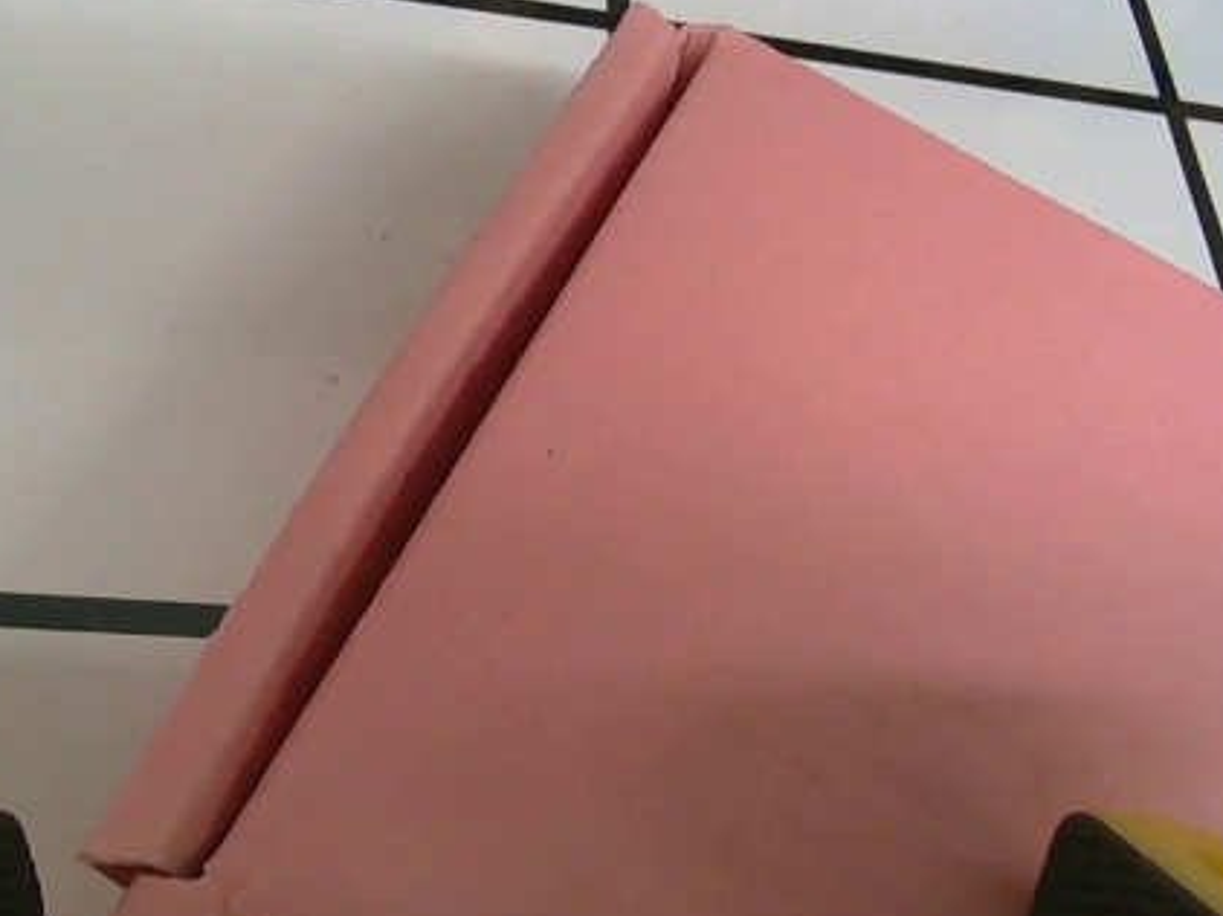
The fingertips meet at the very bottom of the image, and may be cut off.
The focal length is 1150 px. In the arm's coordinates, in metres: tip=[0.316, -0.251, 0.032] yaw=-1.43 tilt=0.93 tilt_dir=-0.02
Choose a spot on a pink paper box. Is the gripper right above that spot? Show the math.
Pink paper box: at (618, 615)
Going straight down, the gripper lands at: (469, 903)
Gap right in the image ≈ 0.006 m
Gap up in the image ≈ 0.021 m
Image right, in the arm's axes = (cos(yaw), sin(yaw)) = (cos(-1.43), sin(-1.43)) = (0.140, -0.990)
Image up, in the arm's axes = (-sin(yaw), cos(yaw)) = (0.990, 0.140)
Move = gap right × image right + gap up × image up = 0.006 × (0.140, -0.990) + 0.021 × (0.990, 0.140) = (0.022, -0.003) m
Goal = tip + move = (0.316, -0.251) + (0.022, -0.003) = (0.338, -0.254) m
Length of the move = √(0.022² + (-0.003)²) = 0.022 m
Lined up (within 0.02 m)? 0.022 ≥ 0.02, so no
